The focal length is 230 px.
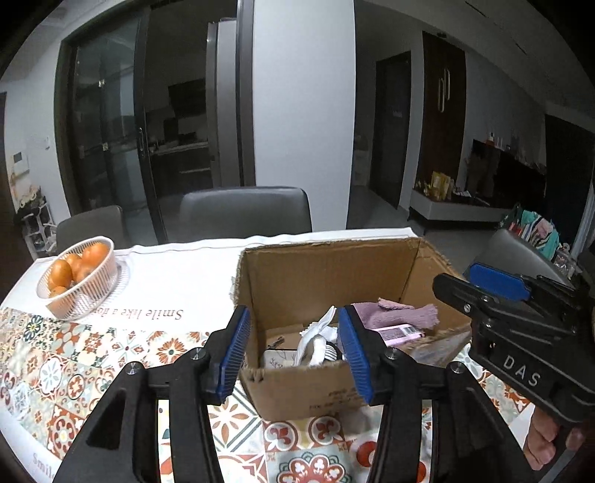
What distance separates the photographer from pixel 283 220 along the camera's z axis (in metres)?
0.596

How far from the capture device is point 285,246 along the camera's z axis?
0.825 feet

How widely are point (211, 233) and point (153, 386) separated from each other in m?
0.563

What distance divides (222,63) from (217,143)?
1.855 feet

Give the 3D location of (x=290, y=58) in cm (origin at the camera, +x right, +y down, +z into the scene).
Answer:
(-2.1, -105.6, 91.3)

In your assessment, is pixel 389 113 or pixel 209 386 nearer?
pixel 209 386

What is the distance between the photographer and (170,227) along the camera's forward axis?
2128 mm

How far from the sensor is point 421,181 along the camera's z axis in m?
2.131

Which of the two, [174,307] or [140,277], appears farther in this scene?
[140,277]

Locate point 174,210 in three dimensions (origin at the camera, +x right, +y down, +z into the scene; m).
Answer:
(-1.497, -0.528, 2.541)

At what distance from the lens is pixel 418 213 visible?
2184 millimetres

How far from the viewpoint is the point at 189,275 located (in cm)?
44.5

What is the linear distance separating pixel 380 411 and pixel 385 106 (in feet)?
11.133

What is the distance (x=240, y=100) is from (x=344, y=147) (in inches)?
26.15

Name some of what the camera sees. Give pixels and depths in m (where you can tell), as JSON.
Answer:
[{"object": "cardboard box", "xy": [327, 267], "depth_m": 0.272}, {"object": "purple towel", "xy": [394, 314], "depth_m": 0.244}, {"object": "pink barcoded pack", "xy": [399, 331], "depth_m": 0.213}, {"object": "patterned tablecloth", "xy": [67, 352]}]

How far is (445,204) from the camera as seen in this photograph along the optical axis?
6.261 ft

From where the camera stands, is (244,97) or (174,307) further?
(244,97)

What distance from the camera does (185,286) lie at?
41.5 cm
